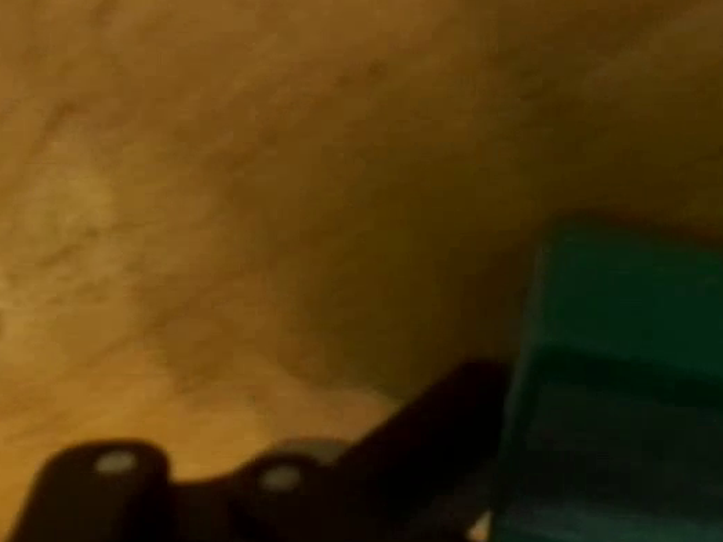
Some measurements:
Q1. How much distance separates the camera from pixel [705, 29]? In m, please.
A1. Its depth is about 0.127 m.

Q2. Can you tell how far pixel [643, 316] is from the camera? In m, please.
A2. The camera is 0.124 m from pixel [643, 316].

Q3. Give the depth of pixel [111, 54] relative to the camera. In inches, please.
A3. I'd estimate 5.7 in.

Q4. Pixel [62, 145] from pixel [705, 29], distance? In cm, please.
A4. About 9.1 cm.

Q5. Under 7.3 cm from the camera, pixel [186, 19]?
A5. No

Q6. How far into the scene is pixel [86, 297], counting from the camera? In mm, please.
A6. The camera is 166 mm from pixel [86, 297].

